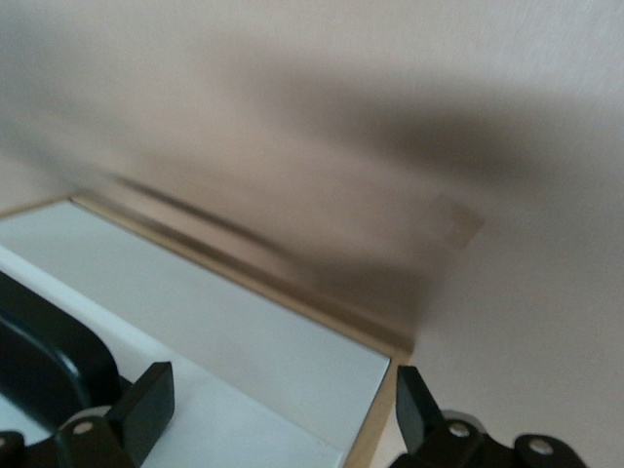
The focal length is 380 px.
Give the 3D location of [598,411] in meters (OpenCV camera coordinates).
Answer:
(0.161, 0.100, 0.213)

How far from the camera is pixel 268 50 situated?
0.220 m

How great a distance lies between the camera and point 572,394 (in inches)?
8.47

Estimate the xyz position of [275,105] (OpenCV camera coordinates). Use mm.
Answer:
(-24, -80, 231)

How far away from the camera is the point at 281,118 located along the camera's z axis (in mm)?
232

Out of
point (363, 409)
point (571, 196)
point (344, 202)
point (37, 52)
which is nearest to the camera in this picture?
point (571, 196)

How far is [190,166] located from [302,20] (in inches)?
5.15

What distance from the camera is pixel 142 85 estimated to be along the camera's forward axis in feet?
0.890

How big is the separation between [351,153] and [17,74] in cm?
31.8

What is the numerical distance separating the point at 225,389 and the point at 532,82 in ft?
0.692

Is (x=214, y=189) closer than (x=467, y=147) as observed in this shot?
No

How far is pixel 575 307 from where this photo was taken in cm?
19.7

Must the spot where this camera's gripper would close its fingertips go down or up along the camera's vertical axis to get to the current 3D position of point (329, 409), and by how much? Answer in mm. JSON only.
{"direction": "down", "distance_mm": 33}

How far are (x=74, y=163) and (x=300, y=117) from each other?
0.780ft

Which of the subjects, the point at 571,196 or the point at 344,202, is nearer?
the point at 571,196

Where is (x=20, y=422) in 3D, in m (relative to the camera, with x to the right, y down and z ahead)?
(-0.137, 0.088, 0.175)

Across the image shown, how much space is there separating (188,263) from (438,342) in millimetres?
186

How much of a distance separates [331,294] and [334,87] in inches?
5.35

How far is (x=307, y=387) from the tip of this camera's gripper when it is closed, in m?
0.053

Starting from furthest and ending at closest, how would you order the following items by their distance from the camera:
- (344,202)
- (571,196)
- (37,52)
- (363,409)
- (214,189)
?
(37,52) > (214,189) > (344,202) > (363,409) > (571,196)

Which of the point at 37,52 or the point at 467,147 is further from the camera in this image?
the point at 37,52

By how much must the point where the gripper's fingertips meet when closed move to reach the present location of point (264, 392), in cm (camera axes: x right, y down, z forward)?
(-1.6, 2.4, 3.7)

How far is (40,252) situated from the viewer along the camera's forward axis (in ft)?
0.846

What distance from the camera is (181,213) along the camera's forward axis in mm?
302

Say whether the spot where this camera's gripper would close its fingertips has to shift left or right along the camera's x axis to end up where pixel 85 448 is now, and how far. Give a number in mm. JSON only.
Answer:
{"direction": "left", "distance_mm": 48}

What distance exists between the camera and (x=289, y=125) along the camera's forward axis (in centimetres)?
23.2

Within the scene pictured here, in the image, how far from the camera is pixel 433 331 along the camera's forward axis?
24.0 centimetres
